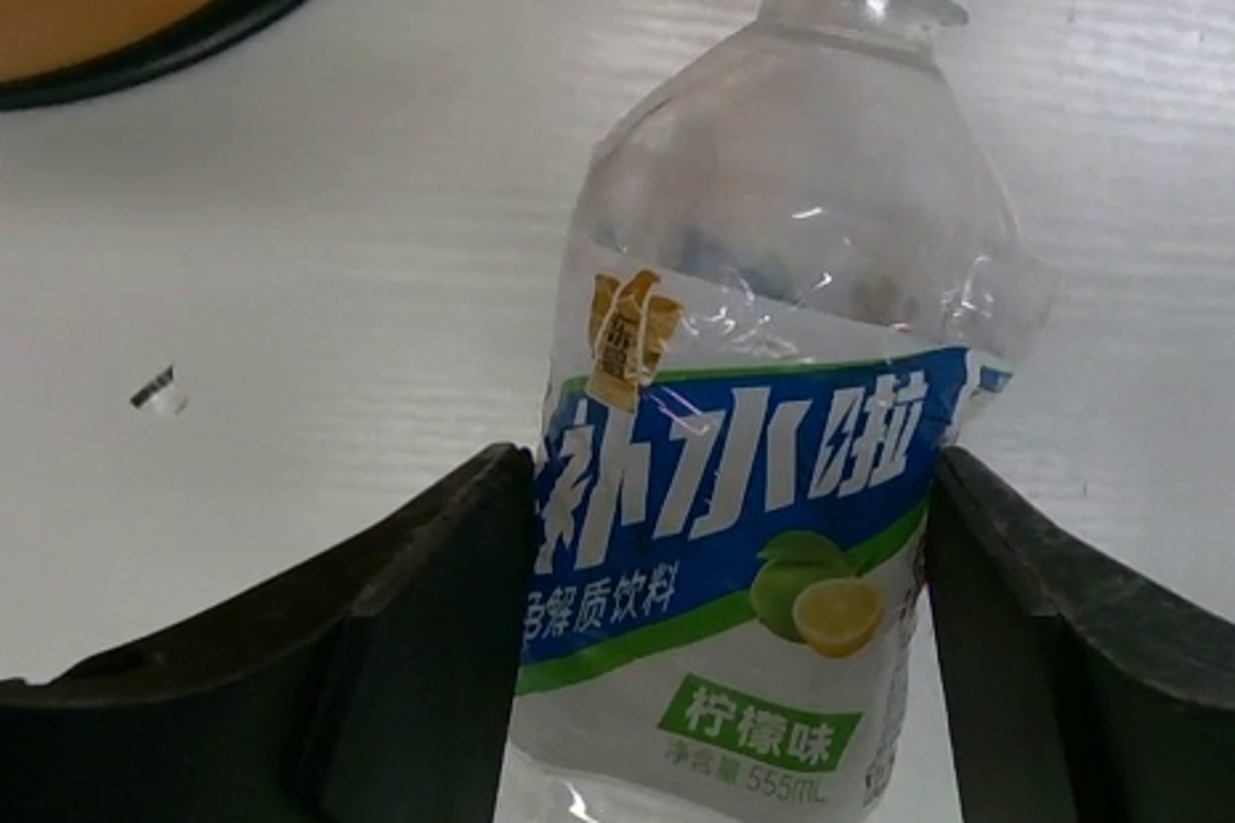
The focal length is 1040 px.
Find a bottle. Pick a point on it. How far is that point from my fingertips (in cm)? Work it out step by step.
Where the fingertips would meet: pixel (734, 468), depth ≈ 14.9 cm
Bottle: pixel (800, 293), depth ≈ 12.5 cm
Ahead = object depth - fingertip depth = 12.5 - 14.9 = -2.4 cm
Right of the fingertips ≈ 0.9 cm
Down from the fingertips ≈ -2.4 cm
Straight-line distance = sqrt(ahead^2 + right^2 + down^2) = sqrt((-2.4)^2 + 0.9^2 + (-2.4)^2) = 3.5 cm
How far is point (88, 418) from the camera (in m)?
0.197
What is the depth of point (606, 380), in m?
0.128
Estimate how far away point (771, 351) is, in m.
0.124
